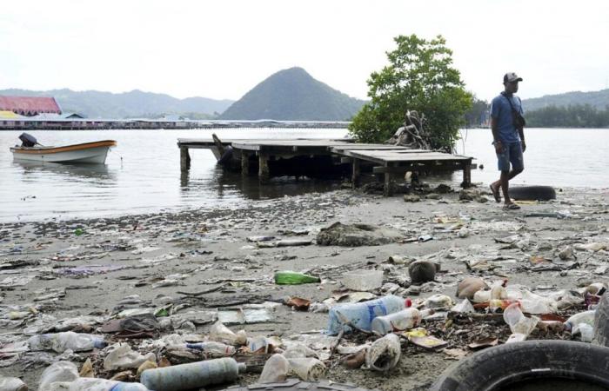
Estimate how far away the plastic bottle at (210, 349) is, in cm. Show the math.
Endpoints: (186, 343), (234, 353)
Physical span ≈ 28.1 cm
Span in pixels = √((234 - 186)² + (353 - 343)²) = 49 px
Focal length ≈ 580 px
Depth = focal length × physical span / span in pixels = 580 × 28.1 / 49 = 332.6 cm
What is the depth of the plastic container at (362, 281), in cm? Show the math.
Endpoints: (341, 280), (383, 280)
Physical span ≈ 34.6 cm
Span in pixels = 383 - 341 = 42 px
Depth = focal length × physical span / span in pixels = 580 × 34.6 / 42 = 477.8 cm
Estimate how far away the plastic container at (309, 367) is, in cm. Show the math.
Endpoints: (288, 368), (326, 368)
Physical span ≈ 18.9 cm
Span in pixels = 326 - 288 = 38 px
Depth = focal length × physical span / span in pixels = 580 × 18.9 / 38 = 288.5 cm
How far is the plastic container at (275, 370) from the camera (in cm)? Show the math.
Endpoints: (262, 369), (289, 369)
Physical span ≈ 13.3 cm
Span in pixels = 289 - 262 = 27 px
Depth = focal length × physical span / span in pixels = 580 × 13.3 / 27 = 285.7 cm
